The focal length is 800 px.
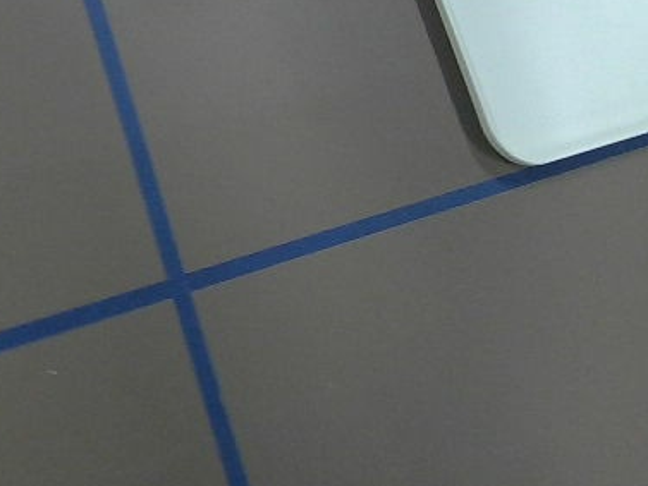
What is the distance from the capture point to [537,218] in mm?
516

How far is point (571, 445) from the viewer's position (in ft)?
1.62

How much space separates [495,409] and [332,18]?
25.3 centimetres

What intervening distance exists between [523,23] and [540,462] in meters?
0.28

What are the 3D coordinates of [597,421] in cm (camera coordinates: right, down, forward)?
(16.6, 10.8, 50.3)

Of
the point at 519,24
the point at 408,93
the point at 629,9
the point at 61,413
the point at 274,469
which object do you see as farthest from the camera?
the point at 629,9

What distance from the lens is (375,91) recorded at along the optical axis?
487 millimetres

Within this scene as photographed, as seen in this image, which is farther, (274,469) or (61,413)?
(274,469)

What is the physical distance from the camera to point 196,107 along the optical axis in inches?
17.32

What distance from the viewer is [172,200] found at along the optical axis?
424 mm

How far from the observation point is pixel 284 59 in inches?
18.38

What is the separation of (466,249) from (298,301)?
115 mm

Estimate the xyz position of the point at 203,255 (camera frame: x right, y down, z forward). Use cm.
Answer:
(-6.4, 0.6, 42.6)

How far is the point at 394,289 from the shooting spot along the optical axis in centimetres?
46.7

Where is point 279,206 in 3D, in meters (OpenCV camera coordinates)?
(-0.025, -0.020, 0.448)

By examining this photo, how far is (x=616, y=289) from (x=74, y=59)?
0.36 metres

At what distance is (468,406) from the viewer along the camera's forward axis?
1.545 feet

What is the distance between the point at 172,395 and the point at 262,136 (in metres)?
0.15

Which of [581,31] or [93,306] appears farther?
[581,31]

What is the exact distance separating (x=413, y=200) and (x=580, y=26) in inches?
7.62

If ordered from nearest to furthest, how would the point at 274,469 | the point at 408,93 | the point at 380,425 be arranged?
the point at 274,469, the point at 380,425, the point at 408,93

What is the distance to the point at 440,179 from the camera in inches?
19.42

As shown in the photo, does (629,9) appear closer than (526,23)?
No
